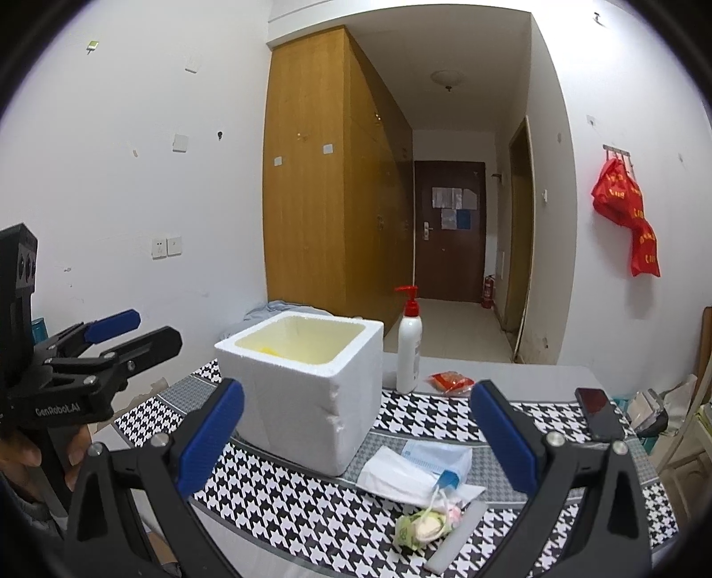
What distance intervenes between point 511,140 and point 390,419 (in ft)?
9.400

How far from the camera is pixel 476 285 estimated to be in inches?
145.57

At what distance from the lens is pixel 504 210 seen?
2.783 meters

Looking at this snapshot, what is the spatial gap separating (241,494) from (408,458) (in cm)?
22.4

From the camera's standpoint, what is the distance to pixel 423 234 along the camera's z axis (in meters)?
3.799

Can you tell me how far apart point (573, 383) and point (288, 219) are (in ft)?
5.468

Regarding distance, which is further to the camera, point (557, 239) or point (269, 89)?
point (269, 89)

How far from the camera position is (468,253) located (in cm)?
363.3

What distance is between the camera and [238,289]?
1.565 metres

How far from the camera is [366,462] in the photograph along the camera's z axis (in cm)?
32.9

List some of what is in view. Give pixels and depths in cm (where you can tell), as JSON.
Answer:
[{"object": "small pale green soft toy", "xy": [423, 526], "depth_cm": 18.8}, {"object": "red snack packet", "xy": [450, 382], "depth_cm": 48.1}, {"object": "black phone", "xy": [598, 414]}, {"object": "blue mask", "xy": [449, 456], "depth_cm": 28.8}, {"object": "white strip", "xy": [454, 540]}, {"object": "lotion pump bottle", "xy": [409, 345], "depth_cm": 46.4}]

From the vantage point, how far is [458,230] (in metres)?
3.601

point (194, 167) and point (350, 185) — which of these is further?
point (350, 185)

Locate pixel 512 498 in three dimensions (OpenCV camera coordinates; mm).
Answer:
(193, 243, 231)

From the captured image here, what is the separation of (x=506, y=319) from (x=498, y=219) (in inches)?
60.18

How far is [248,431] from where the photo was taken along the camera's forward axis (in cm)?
34.0

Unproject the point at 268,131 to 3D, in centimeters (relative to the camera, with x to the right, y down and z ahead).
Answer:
(-59.9, -116.7, 152.0)

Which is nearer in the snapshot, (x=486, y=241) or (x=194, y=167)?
(x=194, y=167)
